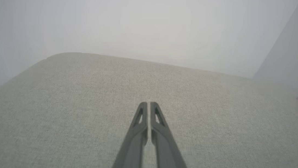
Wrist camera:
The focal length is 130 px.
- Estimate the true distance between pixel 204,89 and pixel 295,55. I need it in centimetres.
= 62.2
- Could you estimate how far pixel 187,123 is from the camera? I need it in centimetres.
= 25.2
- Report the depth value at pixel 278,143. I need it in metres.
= 0.245
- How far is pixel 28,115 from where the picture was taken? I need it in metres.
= 0.226
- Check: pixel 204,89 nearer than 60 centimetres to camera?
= yes
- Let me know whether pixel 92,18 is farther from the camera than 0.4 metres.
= yes
